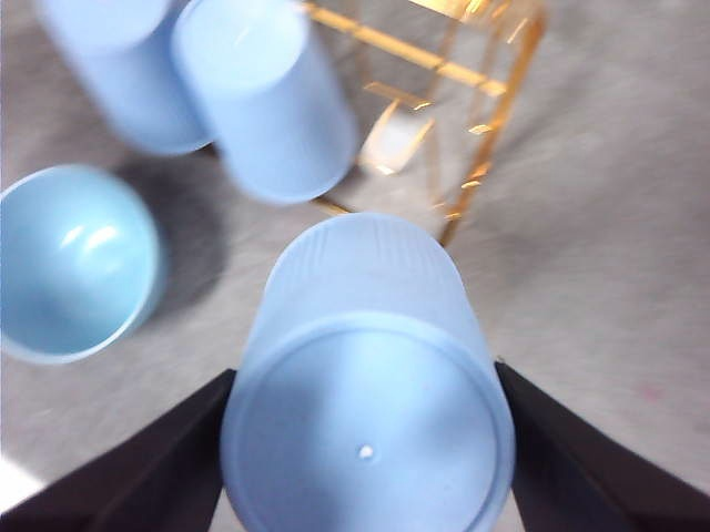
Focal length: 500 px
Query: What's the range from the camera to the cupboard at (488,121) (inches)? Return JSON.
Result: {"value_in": 13.5}
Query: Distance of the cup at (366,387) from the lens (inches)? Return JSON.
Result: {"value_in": 3.5}
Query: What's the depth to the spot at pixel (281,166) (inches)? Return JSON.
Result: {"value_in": 10.5}
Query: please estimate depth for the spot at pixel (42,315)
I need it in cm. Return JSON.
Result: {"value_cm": 33.0}
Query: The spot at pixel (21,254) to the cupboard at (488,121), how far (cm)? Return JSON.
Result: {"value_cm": 32.3}
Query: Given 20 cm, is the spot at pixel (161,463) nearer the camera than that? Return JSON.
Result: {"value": true}
